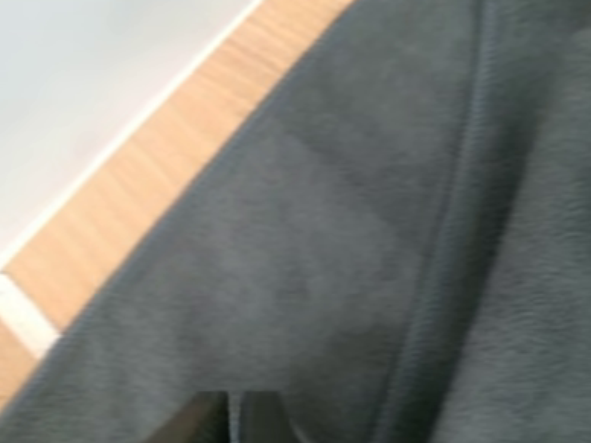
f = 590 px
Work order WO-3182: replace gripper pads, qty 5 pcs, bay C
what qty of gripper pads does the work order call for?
The work order calls for 5 pcs.
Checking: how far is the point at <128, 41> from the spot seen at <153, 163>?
~4.5 centimetres
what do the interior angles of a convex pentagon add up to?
540 degrees
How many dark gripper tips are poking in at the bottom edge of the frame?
Two dark tips are visible at the bottom edge.
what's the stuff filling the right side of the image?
Dark grey fabric with a raised fold or seam
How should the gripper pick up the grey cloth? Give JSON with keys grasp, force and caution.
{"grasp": "pinch a raised fold", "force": "light to moderate", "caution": "lift slowly so the fabric doesn't slip or snag"}
